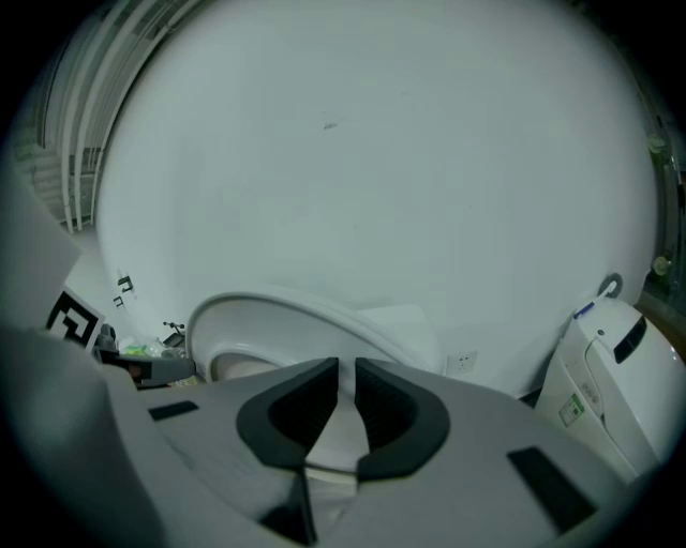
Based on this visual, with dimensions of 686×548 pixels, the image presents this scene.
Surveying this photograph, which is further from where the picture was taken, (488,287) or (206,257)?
(206,257)

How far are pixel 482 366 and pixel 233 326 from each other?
1.930 ft

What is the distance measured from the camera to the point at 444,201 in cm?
24.6

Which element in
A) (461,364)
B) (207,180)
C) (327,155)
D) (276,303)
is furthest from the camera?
(461,364)

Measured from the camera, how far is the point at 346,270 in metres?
0.321

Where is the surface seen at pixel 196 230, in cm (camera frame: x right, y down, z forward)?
(-41.8, -12.9, 35.2)

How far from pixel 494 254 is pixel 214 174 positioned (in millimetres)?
655

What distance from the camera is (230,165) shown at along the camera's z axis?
0.284 meters

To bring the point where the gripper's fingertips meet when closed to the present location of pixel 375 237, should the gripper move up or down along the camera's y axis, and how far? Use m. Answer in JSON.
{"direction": "up", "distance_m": 0.125}

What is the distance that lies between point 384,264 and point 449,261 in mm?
128

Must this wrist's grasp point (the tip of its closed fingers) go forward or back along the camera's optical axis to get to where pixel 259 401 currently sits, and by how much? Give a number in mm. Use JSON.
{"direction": "back", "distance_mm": 56}

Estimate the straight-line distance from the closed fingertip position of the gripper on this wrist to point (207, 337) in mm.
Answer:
146

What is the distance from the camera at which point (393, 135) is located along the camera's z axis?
0.224 m

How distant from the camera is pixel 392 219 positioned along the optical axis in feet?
0.900

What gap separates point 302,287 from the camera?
35.1 centimetres

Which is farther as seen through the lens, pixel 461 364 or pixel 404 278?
pixel 461 364

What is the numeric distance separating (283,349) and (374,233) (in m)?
0.240

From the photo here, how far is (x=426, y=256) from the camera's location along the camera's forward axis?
284mm

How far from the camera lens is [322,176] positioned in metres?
0.270

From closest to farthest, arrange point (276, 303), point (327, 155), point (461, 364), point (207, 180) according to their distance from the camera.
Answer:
point (276, 303), point (327, 155), point (207, 180), point (461, 364)

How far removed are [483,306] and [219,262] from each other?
667 millimetres

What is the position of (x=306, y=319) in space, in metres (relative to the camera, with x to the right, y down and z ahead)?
(-0.029, 0.032, 0.115)

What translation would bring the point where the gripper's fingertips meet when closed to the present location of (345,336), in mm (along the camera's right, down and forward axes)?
(7, -10, 4)

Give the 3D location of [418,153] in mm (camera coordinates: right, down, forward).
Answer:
(127, -214, 227)

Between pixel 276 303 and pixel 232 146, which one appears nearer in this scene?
pixel 276 303

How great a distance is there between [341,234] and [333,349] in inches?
8.97

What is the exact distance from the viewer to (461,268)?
278 millimetres
